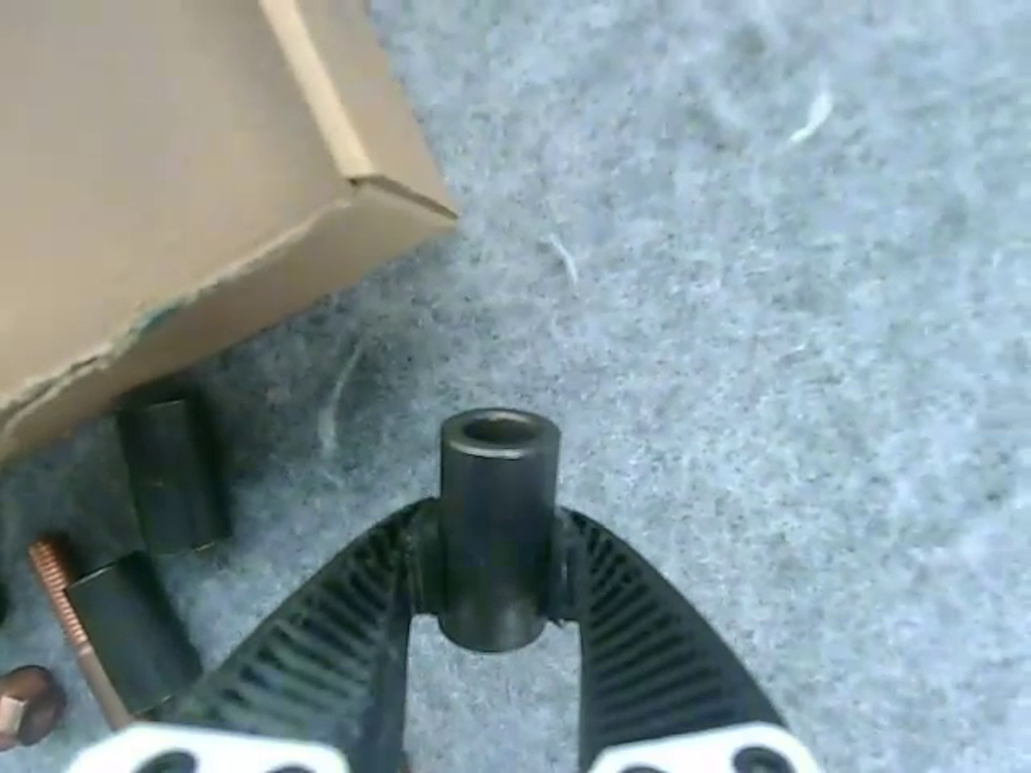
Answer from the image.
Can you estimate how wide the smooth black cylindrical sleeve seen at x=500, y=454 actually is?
1.8 centimeters.
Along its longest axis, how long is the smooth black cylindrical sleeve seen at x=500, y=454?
3.9 centimeters.
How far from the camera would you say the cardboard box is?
16.1 centimeters.
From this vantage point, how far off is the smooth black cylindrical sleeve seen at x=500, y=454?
10.8 centimeters.
